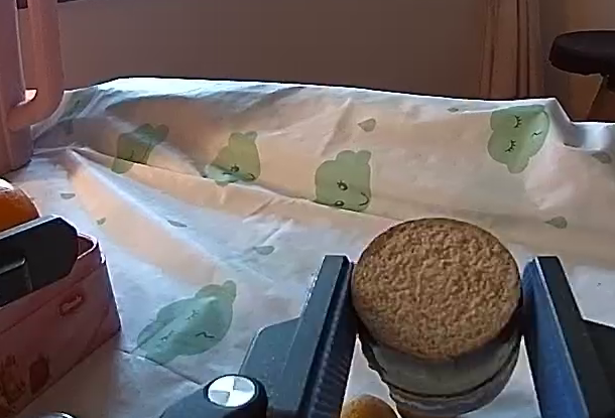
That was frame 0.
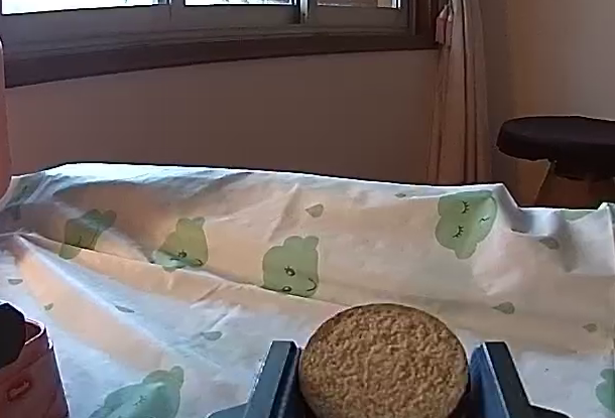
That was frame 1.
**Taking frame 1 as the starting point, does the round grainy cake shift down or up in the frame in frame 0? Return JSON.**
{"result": "up"}

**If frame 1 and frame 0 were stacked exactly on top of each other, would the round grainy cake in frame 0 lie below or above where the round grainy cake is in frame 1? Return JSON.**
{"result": "above"}

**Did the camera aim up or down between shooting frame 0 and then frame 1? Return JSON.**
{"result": "up"}

